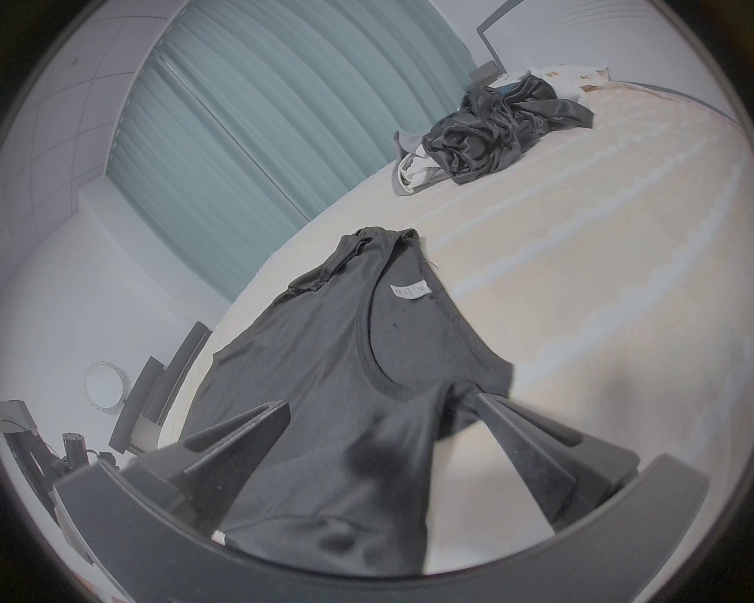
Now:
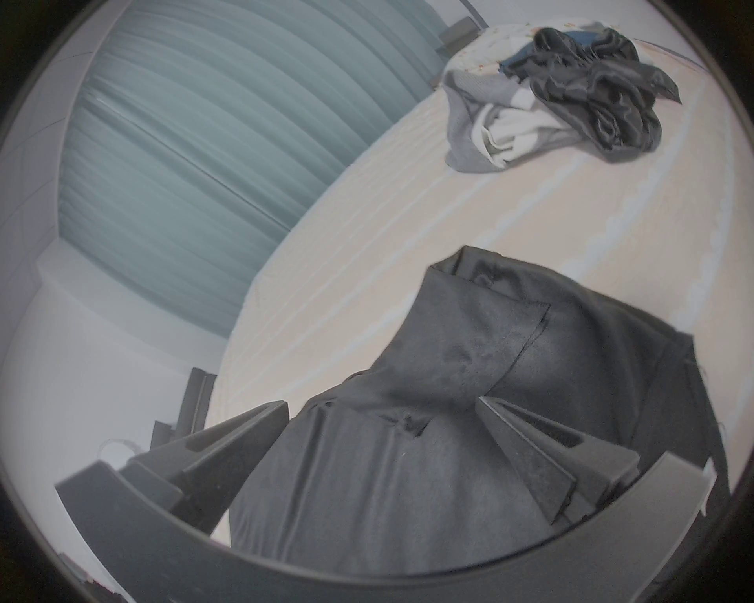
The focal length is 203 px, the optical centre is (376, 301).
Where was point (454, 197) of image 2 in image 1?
[383, 208]
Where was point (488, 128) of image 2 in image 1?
[405, 169]
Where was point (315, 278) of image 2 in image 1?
[307, 250]
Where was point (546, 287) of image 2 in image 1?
[370, 241]
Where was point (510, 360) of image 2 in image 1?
[346, 268]
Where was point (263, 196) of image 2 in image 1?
[295, 187]
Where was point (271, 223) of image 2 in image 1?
[297, 212]
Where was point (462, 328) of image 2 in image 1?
[336, 256]
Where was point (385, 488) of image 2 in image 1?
[286, 323]
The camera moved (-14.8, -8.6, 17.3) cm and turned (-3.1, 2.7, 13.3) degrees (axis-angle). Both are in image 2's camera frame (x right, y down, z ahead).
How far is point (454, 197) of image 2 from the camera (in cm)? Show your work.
Match in image 1: (383, 208)
Lens distortion: too large to triangulate
Estimated depth: about 22.4 cm
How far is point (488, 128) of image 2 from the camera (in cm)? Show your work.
Match in image 1: (405, 169)
Lens distortion: too large to triangulate
Estimated depth: about 16.6 cm
